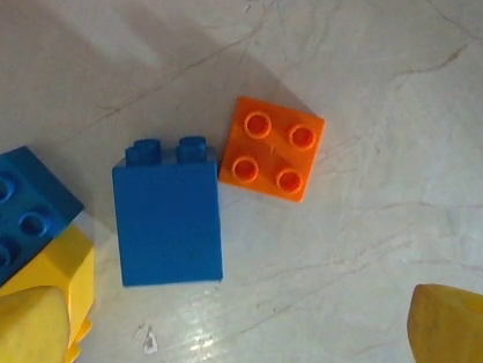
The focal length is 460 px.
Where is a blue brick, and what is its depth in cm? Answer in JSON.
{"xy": [166, 219], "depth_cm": 14.0}
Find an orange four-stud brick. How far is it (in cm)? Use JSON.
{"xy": [272, 149], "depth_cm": 15.9}
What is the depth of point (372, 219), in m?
0.176
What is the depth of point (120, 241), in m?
0.140
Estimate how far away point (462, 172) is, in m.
0.175
